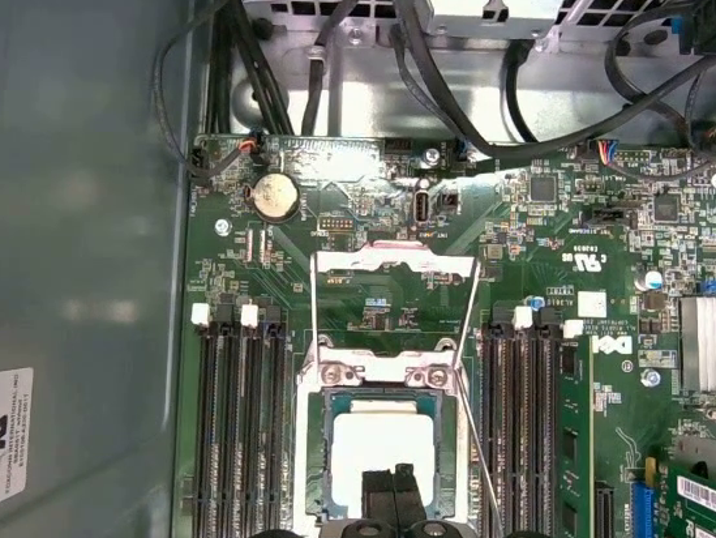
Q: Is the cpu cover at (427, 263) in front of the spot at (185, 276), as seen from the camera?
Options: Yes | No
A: Yes
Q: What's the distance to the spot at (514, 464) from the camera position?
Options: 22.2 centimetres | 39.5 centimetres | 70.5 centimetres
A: 22.2 centimetres
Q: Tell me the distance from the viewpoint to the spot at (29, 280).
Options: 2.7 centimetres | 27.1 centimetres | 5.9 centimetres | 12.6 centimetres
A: 12.6 centimetres
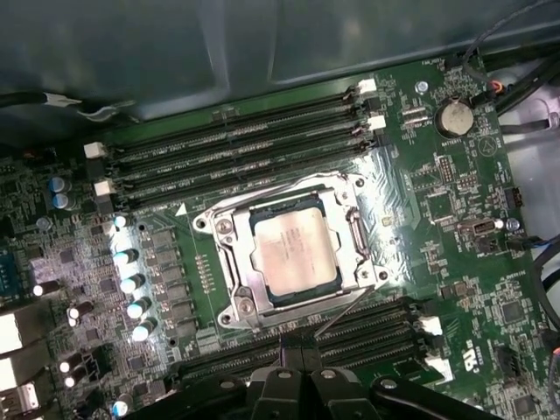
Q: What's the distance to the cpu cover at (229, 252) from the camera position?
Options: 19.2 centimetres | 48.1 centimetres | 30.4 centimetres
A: 19.2 centimetres
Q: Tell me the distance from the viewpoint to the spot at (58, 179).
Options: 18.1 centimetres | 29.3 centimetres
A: 18.1 centimetres
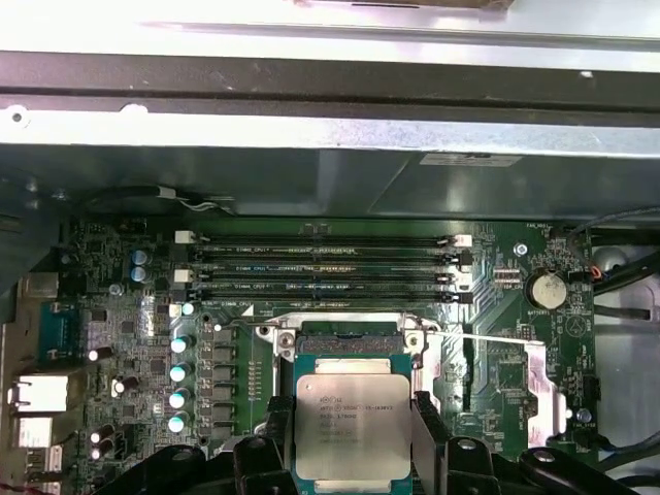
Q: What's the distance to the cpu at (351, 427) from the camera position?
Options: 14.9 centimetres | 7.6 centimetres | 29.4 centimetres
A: 14.9 centimetres
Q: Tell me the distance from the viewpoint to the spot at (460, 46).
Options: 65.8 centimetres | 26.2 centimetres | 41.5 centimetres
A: 26.2 centimetres
